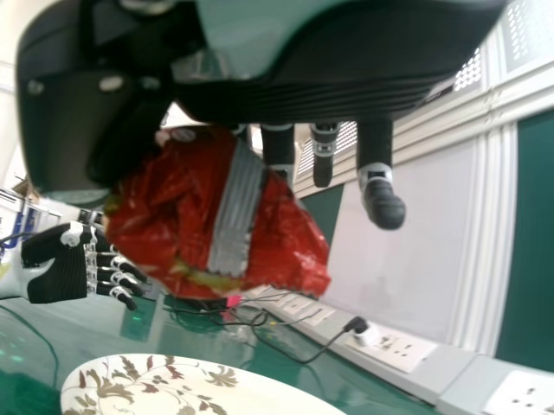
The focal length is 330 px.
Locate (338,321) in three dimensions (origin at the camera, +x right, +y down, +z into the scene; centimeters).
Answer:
(10.1, 26.2, 72.5)

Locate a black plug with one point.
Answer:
(357, 325)

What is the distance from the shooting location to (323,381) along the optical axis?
0.455m

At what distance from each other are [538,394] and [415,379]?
19.0cm

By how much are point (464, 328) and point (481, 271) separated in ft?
0.323

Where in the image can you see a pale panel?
(403, 259)

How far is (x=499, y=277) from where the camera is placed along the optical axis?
43.5cm

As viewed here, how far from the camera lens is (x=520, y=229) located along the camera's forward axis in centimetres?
41.9

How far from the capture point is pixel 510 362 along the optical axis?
0.382 meters

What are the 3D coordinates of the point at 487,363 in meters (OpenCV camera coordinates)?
(0.285, 0.231, 0.403)

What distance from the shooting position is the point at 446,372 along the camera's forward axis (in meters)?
0.429

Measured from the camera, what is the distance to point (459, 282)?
507 millimetres

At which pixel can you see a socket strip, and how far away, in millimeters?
(395,347), 522 millimeters

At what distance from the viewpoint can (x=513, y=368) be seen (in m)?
0.367

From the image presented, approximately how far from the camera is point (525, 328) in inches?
14.73
